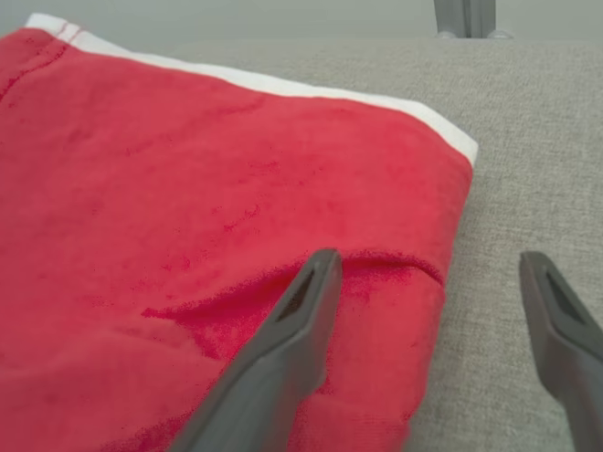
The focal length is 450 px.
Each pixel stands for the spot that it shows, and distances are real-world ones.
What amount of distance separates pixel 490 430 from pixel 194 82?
0.465ft

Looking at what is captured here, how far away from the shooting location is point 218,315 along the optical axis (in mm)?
117

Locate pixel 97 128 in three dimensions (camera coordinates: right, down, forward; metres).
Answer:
(-0.062, -0.030, 0.157)

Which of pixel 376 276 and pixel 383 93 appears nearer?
pixel 376 276

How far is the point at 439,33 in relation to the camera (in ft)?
1.852

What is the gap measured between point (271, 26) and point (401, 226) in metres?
0.629

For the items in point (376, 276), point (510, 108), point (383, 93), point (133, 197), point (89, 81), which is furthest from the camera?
point (383, 93)

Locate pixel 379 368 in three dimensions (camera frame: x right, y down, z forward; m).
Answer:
(0.018, 0.033, 0.103)

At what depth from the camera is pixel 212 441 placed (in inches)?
2.63

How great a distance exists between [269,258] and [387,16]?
0.560 metres

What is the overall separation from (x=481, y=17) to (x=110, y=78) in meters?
0.502

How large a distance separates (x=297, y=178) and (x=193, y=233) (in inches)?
1.23

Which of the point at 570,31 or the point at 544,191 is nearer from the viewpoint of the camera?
the point at 544,191

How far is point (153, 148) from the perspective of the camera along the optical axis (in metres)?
0.152

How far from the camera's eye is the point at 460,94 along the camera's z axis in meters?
0.219

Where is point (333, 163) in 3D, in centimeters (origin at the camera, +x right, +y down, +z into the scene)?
(0.9, -1.8, 13.3)

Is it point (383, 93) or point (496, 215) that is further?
point (383, 93)

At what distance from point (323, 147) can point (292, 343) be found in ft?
0.233

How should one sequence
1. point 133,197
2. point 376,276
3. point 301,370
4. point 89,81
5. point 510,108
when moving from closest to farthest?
point 301,370
point 376,276
point 133,197
point 89,81
point 510,108

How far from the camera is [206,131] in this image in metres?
0.152

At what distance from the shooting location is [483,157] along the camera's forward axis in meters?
0.178

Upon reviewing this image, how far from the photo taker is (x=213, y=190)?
13.8 centimetres

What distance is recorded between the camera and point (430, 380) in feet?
0.403
